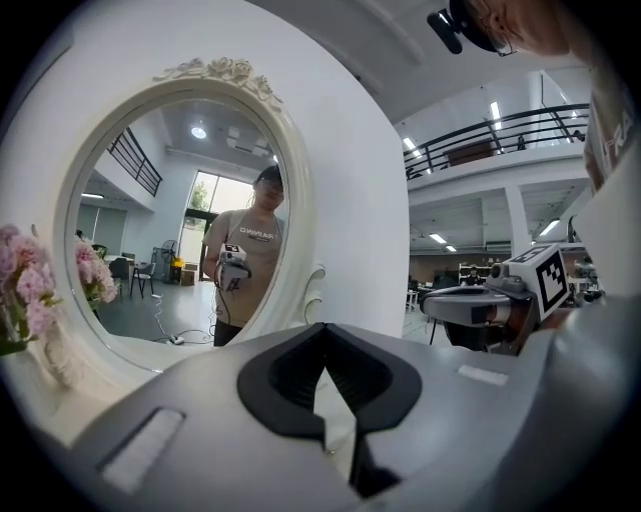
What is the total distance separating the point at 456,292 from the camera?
0.495ft

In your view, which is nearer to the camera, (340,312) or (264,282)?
(264,282)

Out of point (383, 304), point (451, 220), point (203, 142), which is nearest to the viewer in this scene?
point (203, 142)

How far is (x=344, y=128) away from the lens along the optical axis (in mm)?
426

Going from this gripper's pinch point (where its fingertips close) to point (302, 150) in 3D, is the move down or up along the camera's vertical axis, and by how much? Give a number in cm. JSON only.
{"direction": "up", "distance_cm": 26.4}

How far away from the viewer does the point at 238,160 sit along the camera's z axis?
0.815 feet

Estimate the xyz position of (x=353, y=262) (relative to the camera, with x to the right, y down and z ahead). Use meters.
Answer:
(0.089, 0.031, 0.437)

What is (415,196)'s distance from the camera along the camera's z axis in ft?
7.579

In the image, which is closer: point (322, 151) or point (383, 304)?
point (322, 151)

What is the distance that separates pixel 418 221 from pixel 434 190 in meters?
1.473

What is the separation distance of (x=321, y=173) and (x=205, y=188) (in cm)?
26.8

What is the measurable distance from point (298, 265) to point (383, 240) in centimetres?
38.7

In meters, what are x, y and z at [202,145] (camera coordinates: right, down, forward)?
(-0.236, -0.211, 0.214)

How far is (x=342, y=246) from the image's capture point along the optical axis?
41.1cm

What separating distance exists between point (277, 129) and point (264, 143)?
0.039m

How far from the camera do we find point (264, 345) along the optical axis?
0.069 meters

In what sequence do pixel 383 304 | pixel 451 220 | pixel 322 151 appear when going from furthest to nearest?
pixel 451 220, pixel 383 304, pixel 322 151

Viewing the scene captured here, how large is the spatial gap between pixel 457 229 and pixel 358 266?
4471 millimetres

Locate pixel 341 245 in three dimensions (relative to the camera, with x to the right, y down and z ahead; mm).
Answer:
(50, -17, 408)

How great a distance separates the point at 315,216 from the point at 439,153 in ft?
10.728

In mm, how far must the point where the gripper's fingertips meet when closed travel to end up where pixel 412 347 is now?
61

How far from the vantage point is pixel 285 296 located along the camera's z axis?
0.251m

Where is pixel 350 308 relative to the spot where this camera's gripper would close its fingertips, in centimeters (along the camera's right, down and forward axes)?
(7.4, 11.5, 31.8)

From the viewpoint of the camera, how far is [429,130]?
2.912 m

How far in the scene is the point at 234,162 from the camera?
0.246m

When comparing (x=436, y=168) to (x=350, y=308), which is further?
(x=436, y=168)

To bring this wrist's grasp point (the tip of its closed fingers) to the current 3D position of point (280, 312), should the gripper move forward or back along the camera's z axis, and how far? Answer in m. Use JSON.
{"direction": "forward", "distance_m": 0.135}
